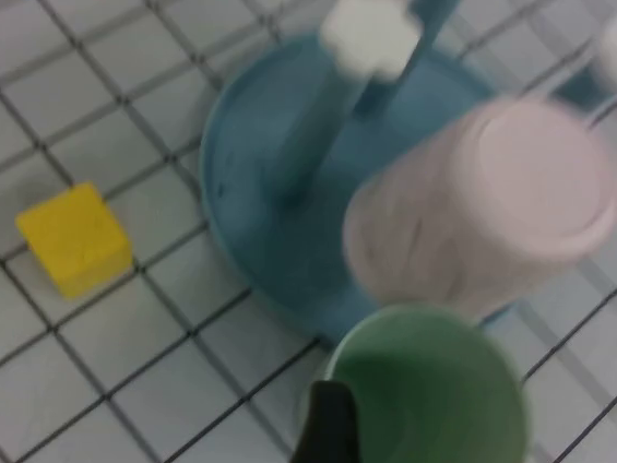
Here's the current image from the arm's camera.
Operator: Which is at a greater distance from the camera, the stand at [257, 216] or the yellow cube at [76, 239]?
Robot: stand
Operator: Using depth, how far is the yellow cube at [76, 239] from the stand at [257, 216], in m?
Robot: 0.10
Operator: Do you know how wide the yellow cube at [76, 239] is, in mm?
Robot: 40
